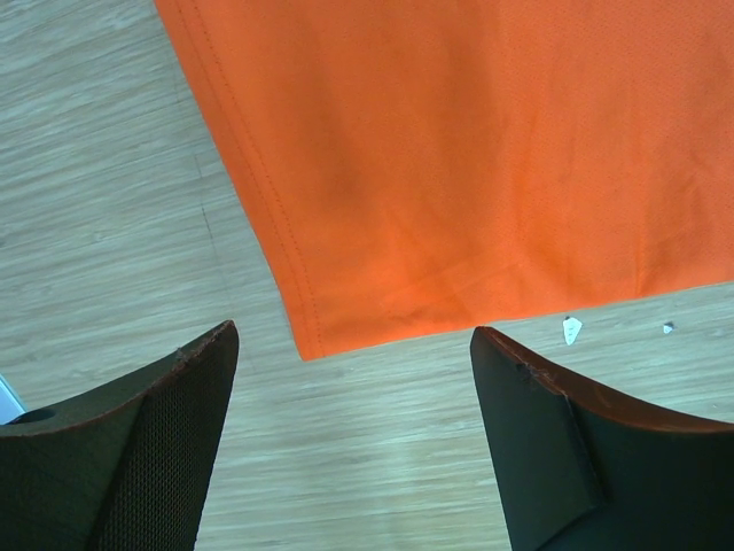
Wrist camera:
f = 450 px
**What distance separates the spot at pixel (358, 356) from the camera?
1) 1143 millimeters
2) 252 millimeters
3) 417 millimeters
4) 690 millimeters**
2

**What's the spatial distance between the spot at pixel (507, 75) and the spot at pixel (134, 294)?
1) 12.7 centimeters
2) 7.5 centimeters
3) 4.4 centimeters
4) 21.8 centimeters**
4

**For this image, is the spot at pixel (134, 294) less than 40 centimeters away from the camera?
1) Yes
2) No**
1

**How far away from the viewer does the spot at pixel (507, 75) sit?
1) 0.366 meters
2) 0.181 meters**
2

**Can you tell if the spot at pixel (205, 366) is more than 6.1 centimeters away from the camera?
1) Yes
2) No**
1

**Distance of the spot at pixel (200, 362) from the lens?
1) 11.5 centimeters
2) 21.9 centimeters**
1

